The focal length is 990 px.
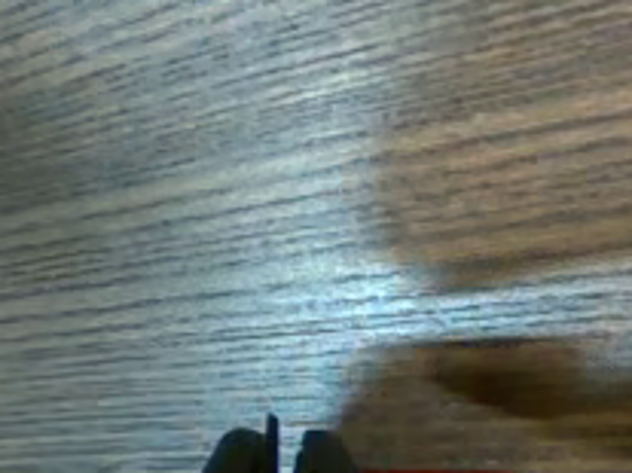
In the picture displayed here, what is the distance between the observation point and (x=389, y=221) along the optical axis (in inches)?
4.01

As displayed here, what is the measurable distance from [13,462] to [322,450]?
81 millimetres

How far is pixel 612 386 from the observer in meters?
0.10

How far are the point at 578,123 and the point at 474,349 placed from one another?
0.03 meters

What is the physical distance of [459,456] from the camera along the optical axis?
11.7 cm

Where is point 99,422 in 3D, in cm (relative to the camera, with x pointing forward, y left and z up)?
(13.9, 3.0, -2.5)

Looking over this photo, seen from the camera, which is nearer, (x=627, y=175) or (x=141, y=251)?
(x=627, y=175)

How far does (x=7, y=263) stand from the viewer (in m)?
0.13

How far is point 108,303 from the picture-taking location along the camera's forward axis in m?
0.12

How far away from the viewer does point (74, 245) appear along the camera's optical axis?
121 millimetres

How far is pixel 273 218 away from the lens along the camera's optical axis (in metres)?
0.11

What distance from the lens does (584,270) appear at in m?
0.10

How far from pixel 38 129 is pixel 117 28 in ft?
0.06

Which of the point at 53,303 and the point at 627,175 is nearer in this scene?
the point at 627,175

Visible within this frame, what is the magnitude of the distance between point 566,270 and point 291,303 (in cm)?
3.1

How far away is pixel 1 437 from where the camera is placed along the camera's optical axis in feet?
0.49

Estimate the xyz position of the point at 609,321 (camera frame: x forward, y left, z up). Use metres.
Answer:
(0.099, -0.029, -0.008)

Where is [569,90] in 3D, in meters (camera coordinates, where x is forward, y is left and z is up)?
(0.087, -0.022, 0.013)

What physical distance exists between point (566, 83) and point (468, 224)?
0.060 ft

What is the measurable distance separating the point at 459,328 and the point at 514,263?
0.43 inches
